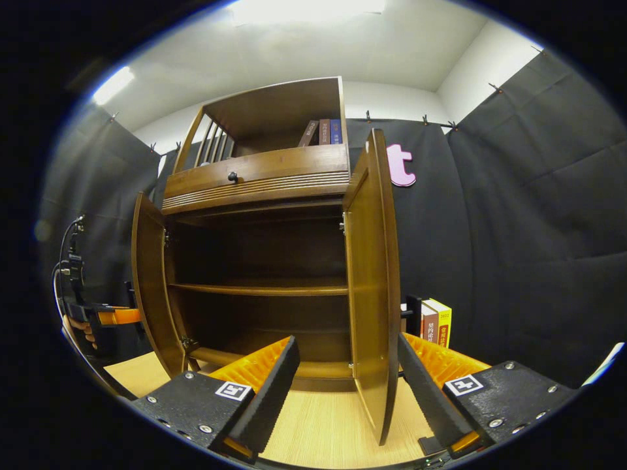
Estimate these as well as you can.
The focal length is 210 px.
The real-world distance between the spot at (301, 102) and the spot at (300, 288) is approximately 83.3 centimetres.
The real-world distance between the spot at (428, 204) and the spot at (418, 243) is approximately 25.5 centimetres.
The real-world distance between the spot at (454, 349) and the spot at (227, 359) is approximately 113.4 centimetres.
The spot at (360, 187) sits 27.3 centimetres from the camera.
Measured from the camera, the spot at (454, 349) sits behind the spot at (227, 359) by 26.5 centimetres.
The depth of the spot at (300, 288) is 50.7 centimetres.
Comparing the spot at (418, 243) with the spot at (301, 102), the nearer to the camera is the spot at (301, 102).
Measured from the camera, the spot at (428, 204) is 99.0 centimetres away.
